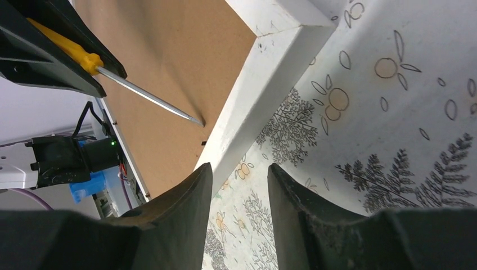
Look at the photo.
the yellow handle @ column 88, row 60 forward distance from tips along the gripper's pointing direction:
7.6 centimeters
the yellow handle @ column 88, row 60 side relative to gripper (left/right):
left
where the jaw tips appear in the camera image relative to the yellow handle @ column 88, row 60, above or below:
below
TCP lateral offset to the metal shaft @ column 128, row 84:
left: 8.4 centimeters
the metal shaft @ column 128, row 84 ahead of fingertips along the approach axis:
6.6 centimeters
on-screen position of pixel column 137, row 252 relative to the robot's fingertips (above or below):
below
